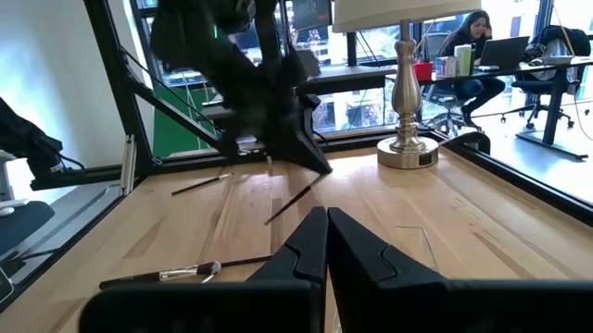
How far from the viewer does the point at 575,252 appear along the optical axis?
340 mm

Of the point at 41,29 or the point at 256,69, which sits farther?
the point at 41,29

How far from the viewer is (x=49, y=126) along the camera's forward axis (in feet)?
9.371

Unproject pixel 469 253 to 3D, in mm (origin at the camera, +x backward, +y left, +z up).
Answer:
(-358, -200, -104)

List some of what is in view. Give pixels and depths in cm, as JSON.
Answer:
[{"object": "slim brush", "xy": [296, 196], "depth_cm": 55.2}]

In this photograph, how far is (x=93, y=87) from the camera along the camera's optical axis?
2984 millimetres

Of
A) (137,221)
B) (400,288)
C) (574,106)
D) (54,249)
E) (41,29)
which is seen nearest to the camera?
(400,288)

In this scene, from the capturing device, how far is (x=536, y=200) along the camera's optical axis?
453mm

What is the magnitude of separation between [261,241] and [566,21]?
15.031 feet

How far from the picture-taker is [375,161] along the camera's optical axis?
0.678m

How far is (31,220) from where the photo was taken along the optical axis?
54.61 inches

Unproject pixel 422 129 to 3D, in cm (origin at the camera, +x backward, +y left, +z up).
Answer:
(-79.0, -31.5, 9.9)

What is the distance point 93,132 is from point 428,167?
11.520ft

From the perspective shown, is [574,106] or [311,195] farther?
[574,106]

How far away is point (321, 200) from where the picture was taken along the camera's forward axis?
1.739 feet

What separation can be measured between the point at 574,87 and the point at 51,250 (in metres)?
4.481

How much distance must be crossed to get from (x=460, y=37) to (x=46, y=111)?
4.065m

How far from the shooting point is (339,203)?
50.8 cm
